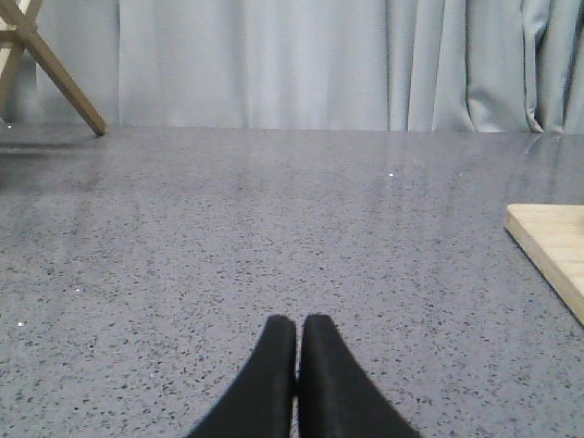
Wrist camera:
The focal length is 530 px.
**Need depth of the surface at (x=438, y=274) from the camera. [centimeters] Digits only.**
35.2

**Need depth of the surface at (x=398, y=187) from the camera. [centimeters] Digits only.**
51.5

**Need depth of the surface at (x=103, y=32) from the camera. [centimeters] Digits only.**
70.2

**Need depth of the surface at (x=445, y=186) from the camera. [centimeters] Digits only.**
51.8

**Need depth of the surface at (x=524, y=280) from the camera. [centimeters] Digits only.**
34.4

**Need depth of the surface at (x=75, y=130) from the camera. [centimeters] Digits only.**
71.9

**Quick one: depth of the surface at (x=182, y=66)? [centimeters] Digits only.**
71.7

